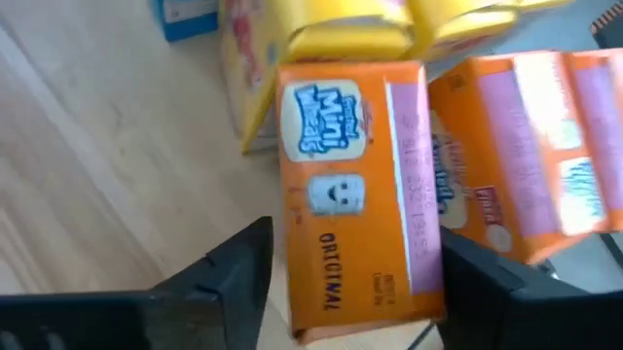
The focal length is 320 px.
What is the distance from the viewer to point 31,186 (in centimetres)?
19.7

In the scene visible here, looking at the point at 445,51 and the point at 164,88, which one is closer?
the point at 445,51

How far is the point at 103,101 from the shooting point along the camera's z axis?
0.713 feet

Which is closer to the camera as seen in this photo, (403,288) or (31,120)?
(403,288)

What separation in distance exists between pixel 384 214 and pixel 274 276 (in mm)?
141

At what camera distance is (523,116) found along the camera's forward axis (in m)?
0.105

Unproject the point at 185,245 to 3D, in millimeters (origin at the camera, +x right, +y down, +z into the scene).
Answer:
(-93, 49, 220)

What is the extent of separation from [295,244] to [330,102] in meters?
0.036

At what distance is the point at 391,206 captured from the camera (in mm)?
78

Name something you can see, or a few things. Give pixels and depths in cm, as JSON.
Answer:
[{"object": "orange cardboard cereal box", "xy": [355, 185], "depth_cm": 7.8}]

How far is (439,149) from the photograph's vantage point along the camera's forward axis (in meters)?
0.119

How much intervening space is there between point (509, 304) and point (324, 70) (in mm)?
65

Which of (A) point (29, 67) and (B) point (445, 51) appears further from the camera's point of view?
(A) point (29, 67)

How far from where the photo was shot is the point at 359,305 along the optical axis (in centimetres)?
7.5

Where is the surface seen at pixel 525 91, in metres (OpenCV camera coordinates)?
(0.070, -0.029, 0.106)

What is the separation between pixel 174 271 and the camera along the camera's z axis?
216 millimetres

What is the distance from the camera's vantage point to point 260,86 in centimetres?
12.0

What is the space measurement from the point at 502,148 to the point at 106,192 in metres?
0.229
